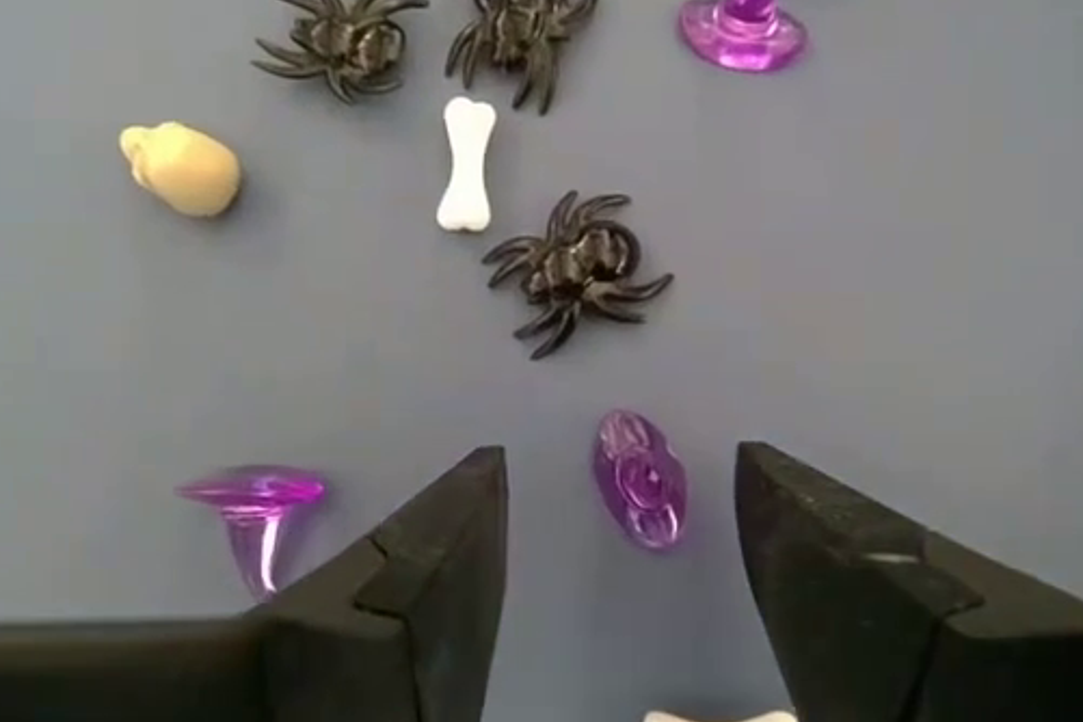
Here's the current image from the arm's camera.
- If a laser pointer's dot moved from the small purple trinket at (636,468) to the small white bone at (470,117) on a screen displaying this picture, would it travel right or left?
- left
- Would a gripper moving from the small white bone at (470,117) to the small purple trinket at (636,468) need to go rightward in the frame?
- yes
